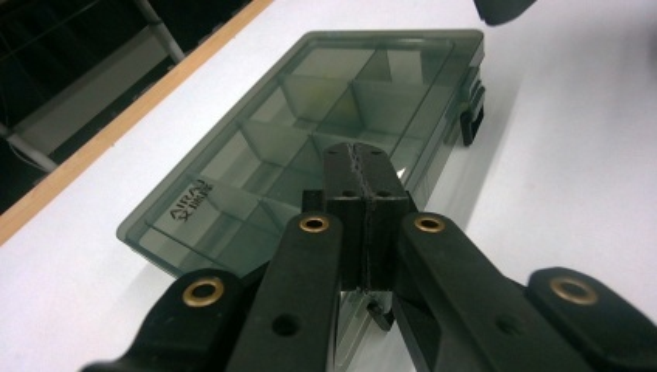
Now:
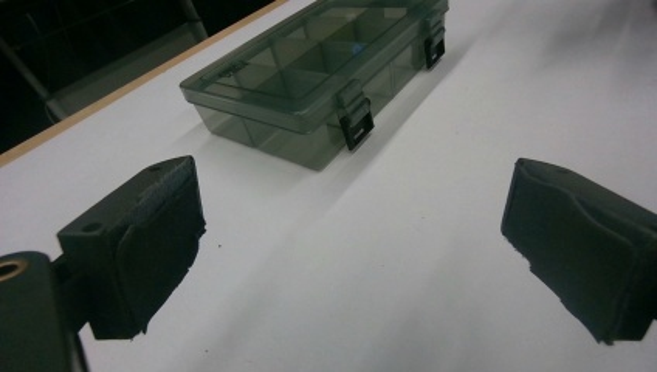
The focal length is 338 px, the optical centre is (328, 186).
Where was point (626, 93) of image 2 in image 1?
out of view
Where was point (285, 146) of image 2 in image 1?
hidden
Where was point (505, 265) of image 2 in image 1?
out of view
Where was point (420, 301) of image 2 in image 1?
out of view
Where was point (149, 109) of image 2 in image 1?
[97, 216]
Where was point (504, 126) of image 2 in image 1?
[616, 275]
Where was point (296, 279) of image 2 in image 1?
out of view
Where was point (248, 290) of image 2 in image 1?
out of view
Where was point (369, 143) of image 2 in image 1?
hidden
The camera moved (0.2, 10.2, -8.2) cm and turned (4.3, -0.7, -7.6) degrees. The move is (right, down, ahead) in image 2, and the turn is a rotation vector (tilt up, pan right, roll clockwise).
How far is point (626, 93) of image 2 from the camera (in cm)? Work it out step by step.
Same point in image 1: out of view, so can't triangulate
Depth by eye ≈ 21.3 cm
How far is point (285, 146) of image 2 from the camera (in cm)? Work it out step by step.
Same point in image 1: hidden, so can't triangulate
Depth by eye ≈ 22.5 cm
